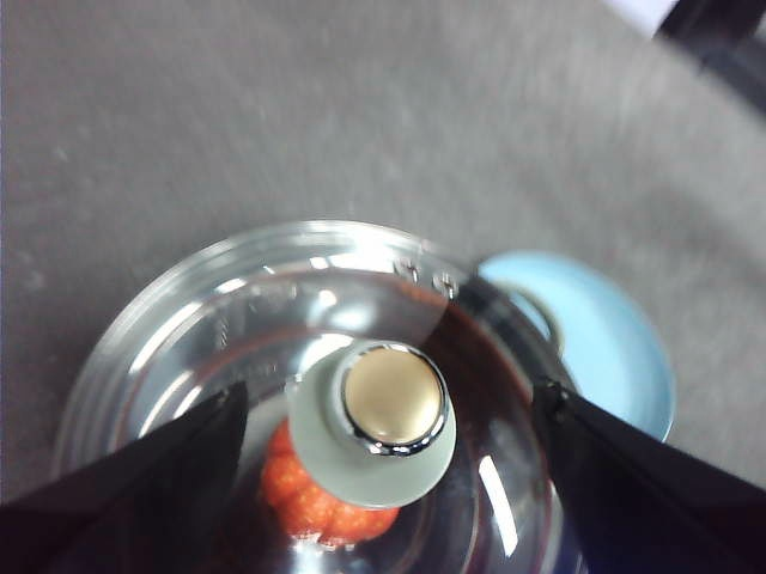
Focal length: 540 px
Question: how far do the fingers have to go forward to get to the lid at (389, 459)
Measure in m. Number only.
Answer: 0.052

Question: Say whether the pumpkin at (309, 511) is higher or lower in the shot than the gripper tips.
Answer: lower

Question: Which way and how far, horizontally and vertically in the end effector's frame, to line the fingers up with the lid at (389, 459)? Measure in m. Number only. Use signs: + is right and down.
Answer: [-0.001, 0.059]

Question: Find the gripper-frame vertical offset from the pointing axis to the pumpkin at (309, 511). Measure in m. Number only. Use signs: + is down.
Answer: 0.118

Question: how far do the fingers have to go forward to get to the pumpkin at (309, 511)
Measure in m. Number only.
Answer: 0.089

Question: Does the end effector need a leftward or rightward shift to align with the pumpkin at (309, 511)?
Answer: left

